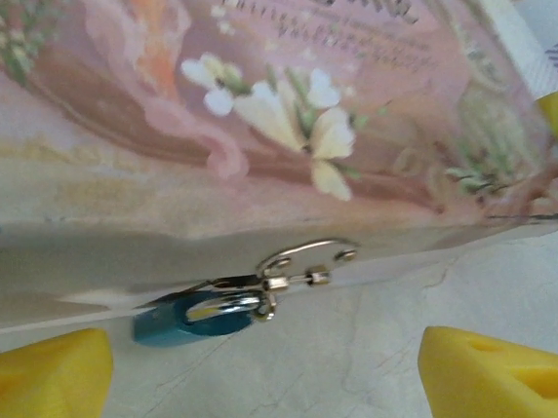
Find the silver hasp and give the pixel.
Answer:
(301, 266)

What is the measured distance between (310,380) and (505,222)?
0.091 meters

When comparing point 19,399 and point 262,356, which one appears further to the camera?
point 262,356

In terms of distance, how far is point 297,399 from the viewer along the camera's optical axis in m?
0.142

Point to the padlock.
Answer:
[190, 321]

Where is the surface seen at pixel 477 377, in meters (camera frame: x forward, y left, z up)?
(0.072, -0.037, -0.031)

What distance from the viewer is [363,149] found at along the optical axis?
0.082 meters

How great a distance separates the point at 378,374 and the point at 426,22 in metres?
0.138

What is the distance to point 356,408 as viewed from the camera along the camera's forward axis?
0.503 ft

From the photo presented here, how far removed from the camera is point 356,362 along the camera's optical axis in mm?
162

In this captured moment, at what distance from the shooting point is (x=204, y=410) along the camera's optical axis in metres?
0.123

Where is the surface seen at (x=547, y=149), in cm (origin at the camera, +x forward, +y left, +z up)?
(13.5, -9.2, 2.1)

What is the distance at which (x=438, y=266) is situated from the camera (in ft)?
0.712

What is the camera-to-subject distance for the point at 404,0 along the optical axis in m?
0.123

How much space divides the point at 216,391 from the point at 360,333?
71mm

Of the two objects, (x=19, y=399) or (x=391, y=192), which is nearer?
(x=19, y=399)

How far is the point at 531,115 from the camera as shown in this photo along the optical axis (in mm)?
139

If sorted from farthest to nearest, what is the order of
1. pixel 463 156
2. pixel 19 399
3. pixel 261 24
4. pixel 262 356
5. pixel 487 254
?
pixel 487 254, pixel 262 356, pixel 463 156, pixel 261 24, pixel 19 399

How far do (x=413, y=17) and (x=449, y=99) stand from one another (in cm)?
3.2
